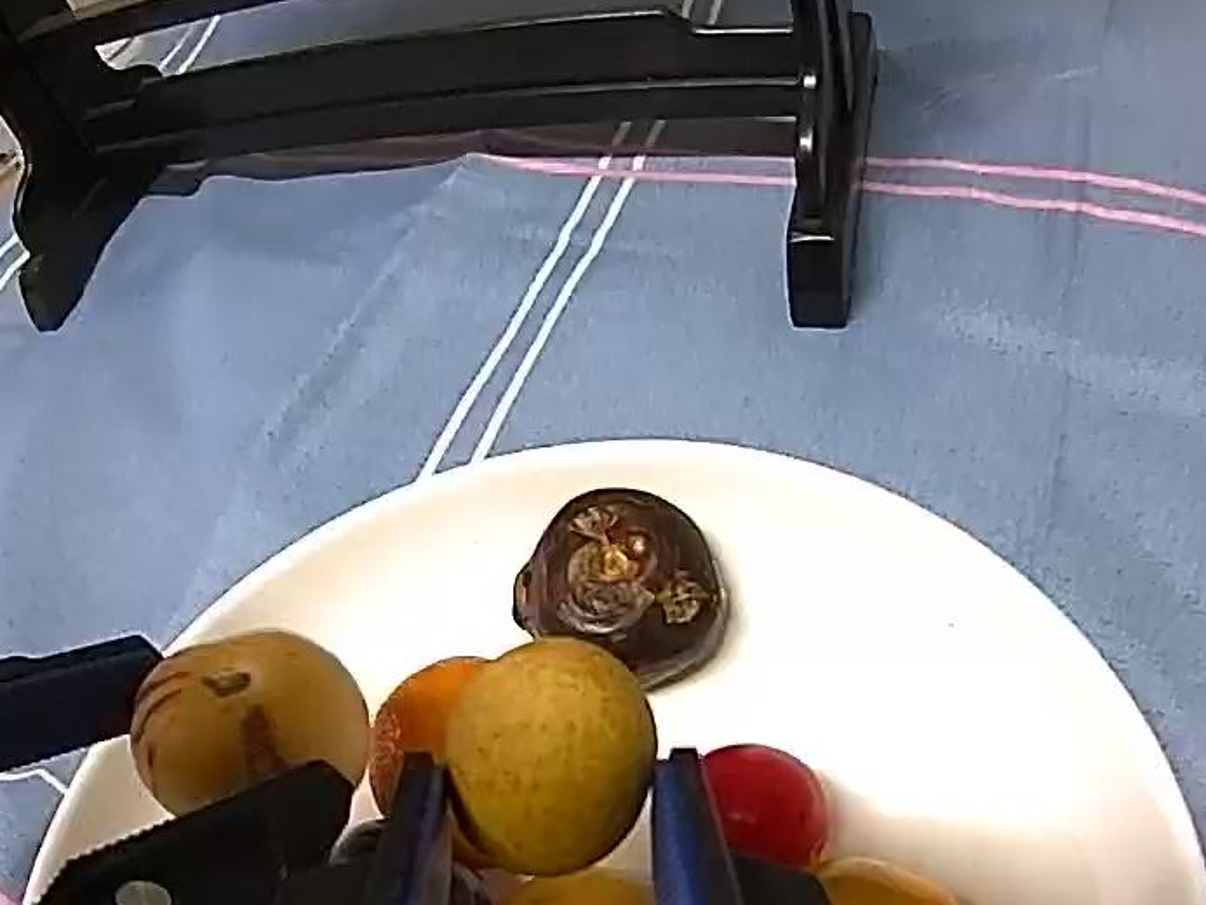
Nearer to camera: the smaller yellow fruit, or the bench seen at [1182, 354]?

the smaller yellow fruit

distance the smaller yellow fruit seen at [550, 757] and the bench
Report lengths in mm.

approx. 232mm

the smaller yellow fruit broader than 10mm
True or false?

true

